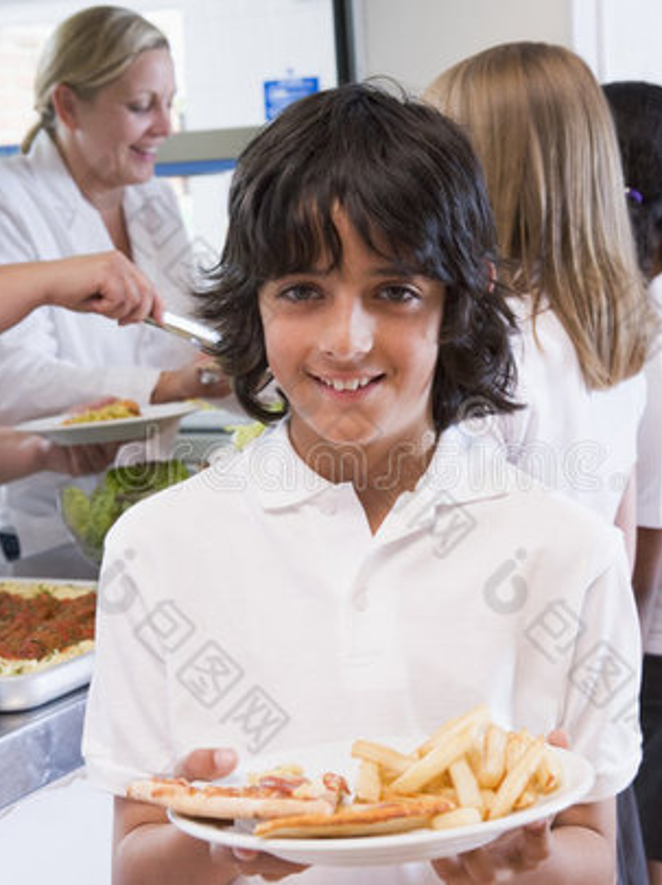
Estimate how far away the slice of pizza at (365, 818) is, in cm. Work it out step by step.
Opposite edges: (253, 832), (450, 810)
Actual size: about 10.7 cm
Apparent size = sqrt((450 - 253)^2 + (832 - 810)^2) = 198 px
Focal length: about 1390 px
Distance = focal length * actual size / apparent size = 1390 * 10.7 / 198 = 75.1 cm
